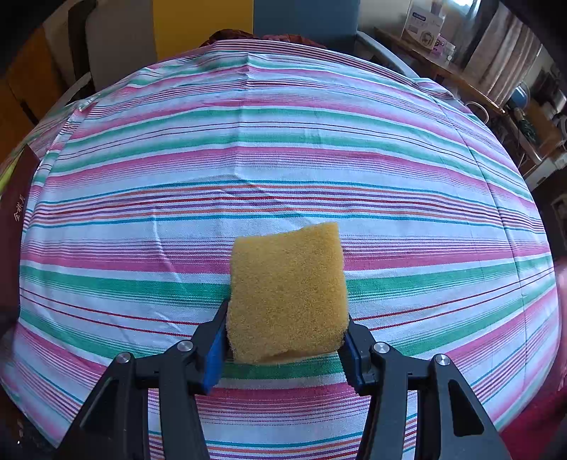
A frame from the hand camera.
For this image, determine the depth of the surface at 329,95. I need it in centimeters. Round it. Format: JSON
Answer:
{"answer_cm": 21}
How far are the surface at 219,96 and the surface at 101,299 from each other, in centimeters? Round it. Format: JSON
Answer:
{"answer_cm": 24}
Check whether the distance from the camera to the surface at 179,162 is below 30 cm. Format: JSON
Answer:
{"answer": true}
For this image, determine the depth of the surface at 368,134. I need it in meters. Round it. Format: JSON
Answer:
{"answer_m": 0.19}
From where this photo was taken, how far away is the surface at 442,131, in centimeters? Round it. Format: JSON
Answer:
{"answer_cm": 22}
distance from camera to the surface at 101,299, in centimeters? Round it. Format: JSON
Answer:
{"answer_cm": 11}
